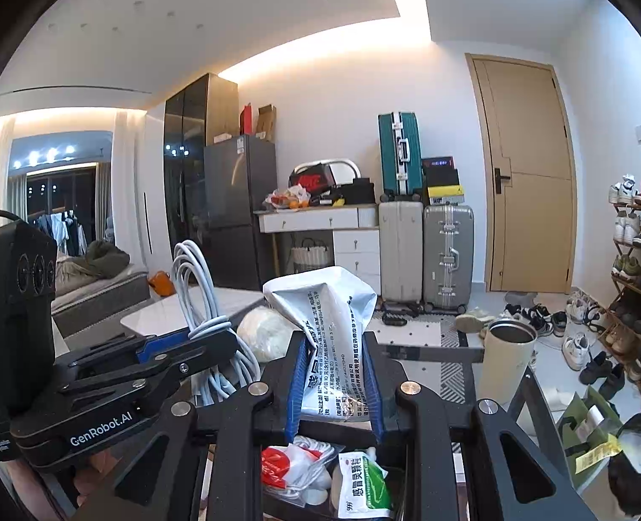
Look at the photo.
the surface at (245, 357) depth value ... 153 millimetres
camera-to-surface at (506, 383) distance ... 279 millimetres
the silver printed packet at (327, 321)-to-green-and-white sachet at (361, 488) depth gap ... 50 millimetres
